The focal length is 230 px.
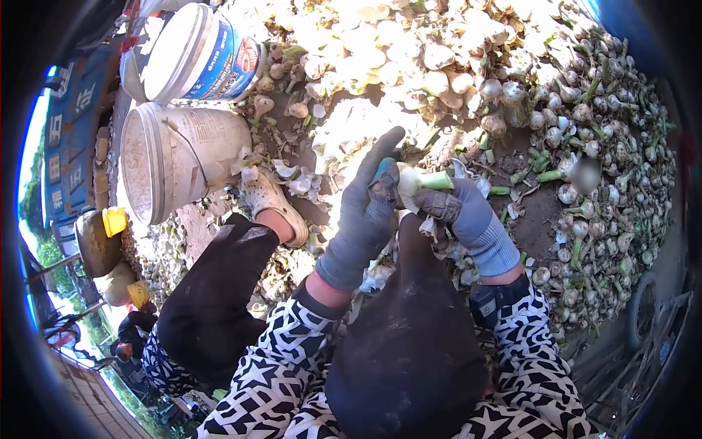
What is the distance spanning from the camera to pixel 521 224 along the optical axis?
483 mm

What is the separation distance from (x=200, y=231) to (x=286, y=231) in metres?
0.556

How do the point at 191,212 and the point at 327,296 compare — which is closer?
the point at 327,296

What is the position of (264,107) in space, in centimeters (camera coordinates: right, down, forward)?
(-26.9, -30.2, 53.2)

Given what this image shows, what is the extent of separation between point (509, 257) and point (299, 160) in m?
0.547

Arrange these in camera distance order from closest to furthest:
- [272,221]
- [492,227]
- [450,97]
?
[492,227]
[450,97]
[272,221]

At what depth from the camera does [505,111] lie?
392mm

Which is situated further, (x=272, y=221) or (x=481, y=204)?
(x=272, y=221)

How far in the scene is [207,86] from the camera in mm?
408

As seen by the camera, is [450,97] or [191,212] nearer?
[450,97]

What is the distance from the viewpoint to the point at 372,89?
484 mm

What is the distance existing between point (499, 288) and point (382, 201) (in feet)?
0.655

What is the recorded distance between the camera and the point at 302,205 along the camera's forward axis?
24.67 inches

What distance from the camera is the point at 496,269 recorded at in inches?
9.74

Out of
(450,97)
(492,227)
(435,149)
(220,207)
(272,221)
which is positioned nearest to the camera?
(492,227)

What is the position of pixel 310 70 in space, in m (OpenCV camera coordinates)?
(-0.118, -0.336, 0.434)

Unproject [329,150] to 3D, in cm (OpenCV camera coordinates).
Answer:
(-7.9, -16.3, 54.2)

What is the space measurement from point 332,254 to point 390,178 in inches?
4.23

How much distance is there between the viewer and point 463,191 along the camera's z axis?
0.762 ft

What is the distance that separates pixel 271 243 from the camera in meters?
0.511

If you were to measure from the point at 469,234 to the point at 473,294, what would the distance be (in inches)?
3.42

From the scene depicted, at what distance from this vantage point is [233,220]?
48.3 centimetres

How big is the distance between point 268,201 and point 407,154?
43.6 centimetres
